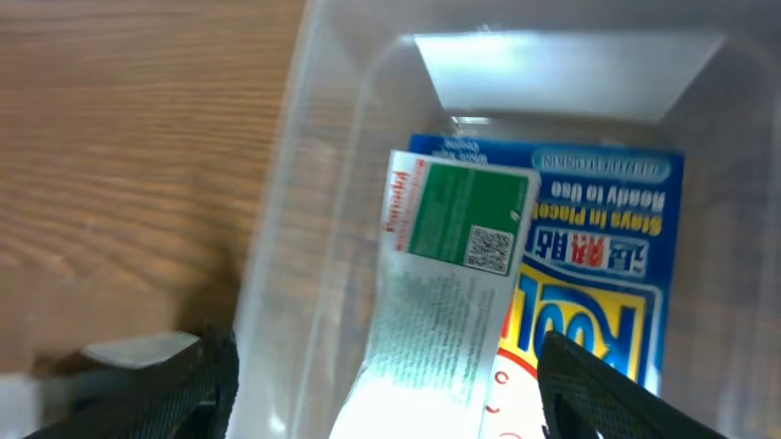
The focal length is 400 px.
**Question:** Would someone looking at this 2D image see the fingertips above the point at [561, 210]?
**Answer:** No.

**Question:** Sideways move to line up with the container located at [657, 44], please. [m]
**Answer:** 0.120 m to the right, more or less.

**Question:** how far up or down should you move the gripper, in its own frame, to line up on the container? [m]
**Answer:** It's 0.069 m up.

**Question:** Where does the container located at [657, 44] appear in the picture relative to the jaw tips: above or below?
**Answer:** In the picture, the container located at [657, 44] is above the jaw tips.

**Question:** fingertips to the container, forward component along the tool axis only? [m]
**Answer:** The container: 0.120 m.

